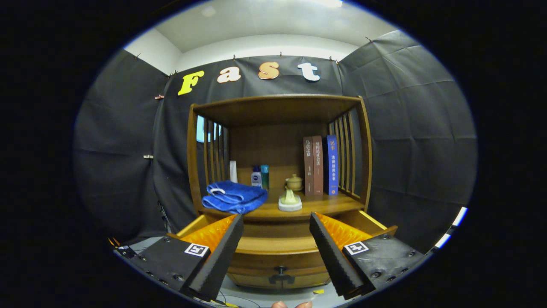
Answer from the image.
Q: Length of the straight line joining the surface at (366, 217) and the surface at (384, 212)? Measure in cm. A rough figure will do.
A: 69
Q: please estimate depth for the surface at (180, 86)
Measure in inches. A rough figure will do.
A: 40
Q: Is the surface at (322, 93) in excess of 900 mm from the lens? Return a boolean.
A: True
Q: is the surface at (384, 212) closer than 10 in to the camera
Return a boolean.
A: False
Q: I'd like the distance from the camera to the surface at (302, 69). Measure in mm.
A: 1076
